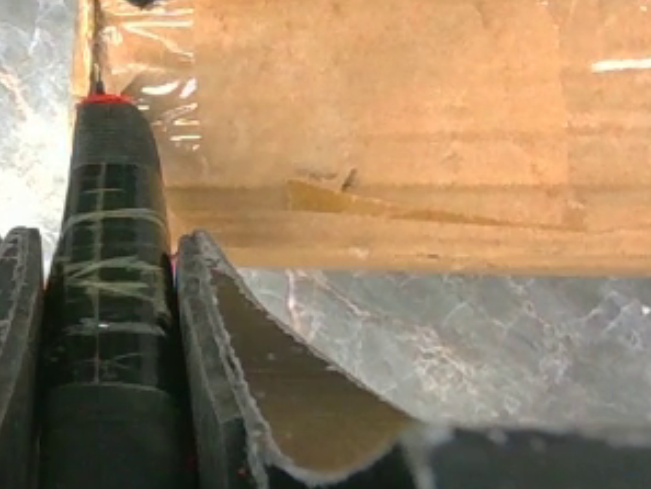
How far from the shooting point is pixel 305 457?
0.220 feet

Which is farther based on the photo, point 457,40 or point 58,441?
point 457,40

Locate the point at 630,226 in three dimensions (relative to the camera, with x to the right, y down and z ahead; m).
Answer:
(0.064, -0.005, 0.224)

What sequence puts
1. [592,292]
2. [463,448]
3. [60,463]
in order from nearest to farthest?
[463,448], [60,463], [592,292]

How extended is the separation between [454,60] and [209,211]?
6.7 cm

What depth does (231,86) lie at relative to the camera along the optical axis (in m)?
0.226

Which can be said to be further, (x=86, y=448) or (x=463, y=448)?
(x=86, y=448)

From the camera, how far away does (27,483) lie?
99mm

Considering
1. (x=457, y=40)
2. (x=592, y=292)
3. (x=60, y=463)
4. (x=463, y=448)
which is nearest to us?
(x=463, y=448)

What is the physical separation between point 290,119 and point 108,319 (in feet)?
0.372

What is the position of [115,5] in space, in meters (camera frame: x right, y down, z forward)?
(-0.051, -0.059, 0.224)

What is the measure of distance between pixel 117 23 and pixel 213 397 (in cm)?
15.4

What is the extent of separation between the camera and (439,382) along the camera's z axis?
1.351 feet

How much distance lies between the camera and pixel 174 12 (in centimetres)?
22.4

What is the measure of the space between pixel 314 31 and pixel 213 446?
0.476ft

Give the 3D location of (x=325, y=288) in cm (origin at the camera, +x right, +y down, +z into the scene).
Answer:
(-0.2, 1.8, 41.4)

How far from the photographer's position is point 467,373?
411 millimetres

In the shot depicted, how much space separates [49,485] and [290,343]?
0.100ft

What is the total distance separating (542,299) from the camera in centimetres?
40.9

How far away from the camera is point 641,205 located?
0.223m

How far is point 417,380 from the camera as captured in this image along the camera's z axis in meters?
0.413
